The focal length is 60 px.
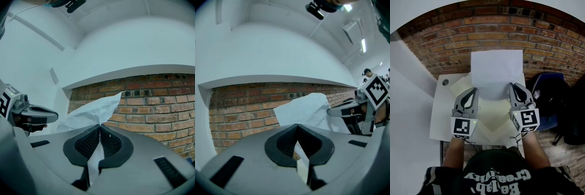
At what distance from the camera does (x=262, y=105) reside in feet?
1.293

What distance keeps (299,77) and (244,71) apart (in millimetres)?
379

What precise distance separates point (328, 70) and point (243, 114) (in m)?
1.050

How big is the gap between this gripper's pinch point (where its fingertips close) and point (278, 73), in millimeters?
338

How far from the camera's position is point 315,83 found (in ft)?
2.326

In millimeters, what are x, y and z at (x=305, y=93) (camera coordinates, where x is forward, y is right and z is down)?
(587, 132, -42)

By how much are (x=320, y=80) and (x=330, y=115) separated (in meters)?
0.510

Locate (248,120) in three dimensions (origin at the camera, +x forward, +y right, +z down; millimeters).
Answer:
(323, -301, 155)

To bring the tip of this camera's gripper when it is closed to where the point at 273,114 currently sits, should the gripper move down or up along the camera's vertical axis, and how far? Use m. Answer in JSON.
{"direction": "down", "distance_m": 0.074}

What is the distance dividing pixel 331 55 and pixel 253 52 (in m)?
2.131

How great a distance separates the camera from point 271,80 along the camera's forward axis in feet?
1.342

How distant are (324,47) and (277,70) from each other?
209.1cm

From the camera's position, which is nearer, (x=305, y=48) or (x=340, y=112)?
(x=340, y=112)

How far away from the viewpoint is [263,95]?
417 mm

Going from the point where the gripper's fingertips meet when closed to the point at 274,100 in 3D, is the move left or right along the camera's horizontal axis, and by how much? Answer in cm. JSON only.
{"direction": "left", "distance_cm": 15.6}

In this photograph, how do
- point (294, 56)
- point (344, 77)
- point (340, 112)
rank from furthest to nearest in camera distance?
point (344, 77)
point (294, 56)
point (340, 112)

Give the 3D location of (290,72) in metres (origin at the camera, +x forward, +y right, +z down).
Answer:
(0.398, -0.013, -0.179)

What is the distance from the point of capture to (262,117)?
1.212ft

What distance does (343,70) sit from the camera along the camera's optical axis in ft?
4.547

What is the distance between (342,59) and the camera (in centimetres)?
213.2

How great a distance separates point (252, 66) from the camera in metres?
0.293

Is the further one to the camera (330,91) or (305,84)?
(330,91)

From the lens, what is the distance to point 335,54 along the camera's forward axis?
6.042ft

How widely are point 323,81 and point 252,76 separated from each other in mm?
714

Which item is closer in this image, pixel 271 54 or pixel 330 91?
pixel 271 54

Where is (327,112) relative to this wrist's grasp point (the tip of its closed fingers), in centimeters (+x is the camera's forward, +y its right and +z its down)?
(7.4, 11.3, 0.1)

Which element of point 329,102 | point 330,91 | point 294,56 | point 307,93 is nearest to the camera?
point 294,56
